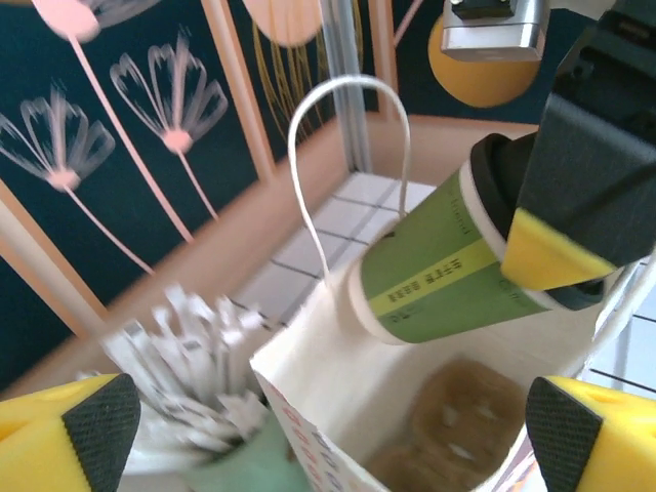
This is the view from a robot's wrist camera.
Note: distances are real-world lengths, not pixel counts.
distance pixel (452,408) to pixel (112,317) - 0.424 m
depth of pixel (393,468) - 0.407 m
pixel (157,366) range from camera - 0.327 m
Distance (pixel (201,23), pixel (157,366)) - 0.431 m
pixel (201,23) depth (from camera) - 0.517 m
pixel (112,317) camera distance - 0.511 m
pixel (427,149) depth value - 0.802 m
